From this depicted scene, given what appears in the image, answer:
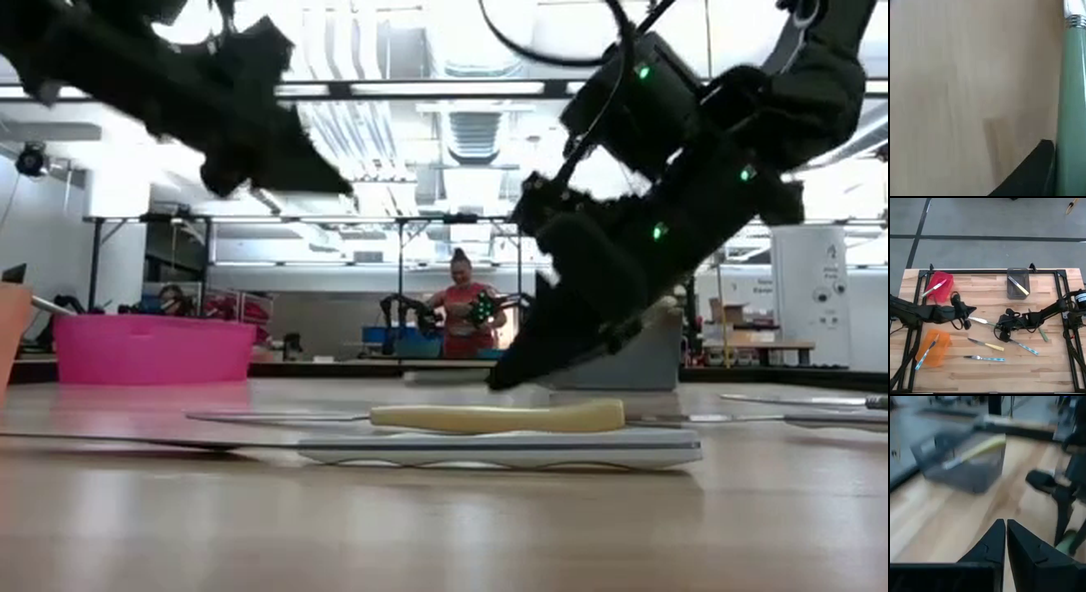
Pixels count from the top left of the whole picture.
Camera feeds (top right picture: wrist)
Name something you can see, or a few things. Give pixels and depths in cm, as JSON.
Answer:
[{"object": "green-handled knife", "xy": [1078, 117], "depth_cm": 10.1}]

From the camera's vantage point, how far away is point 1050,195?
0.081 m

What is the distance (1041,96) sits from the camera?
139 millimetres

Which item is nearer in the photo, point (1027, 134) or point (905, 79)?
point (1027, 134)

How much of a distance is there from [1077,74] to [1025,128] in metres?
0.037

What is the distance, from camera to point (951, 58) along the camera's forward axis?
0.545 ft

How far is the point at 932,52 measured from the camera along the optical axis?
0.565ft

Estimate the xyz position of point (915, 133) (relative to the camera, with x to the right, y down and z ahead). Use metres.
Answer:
(-0.033, 0.017, 0.148)

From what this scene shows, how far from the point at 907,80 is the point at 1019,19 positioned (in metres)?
0.069

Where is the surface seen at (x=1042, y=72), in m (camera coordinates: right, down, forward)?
(0.027, -0.013, 0.145)

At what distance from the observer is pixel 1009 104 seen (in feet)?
0.465

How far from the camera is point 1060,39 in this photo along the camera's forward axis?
15.3cm

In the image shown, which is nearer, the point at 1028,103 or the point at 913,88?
the point at 1028,103

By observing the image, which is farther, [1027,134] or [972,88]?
[972,88]

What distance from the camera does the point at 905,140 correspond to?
0.148m

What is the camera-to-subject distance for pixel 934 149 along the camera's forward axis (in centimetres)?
14.1

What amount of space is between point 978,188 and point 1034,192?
6.4 centimetres

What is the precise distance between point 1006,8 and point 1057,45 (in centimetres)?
4.3
